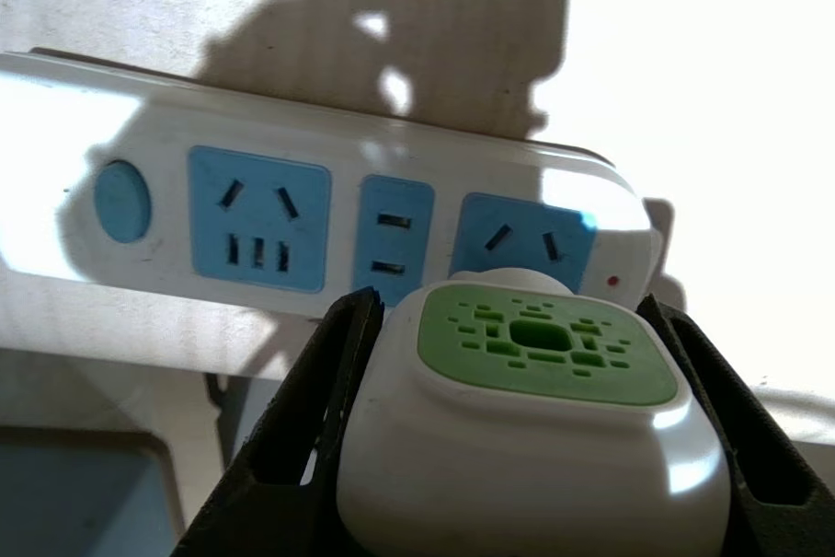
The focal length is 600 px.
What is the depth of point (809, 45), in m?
0.13
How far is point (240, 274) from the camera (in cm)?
14.0
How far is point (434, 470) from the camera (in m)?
0.07
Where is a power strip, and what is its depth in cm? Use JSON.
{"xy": [280, 220], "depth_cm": 13.3}
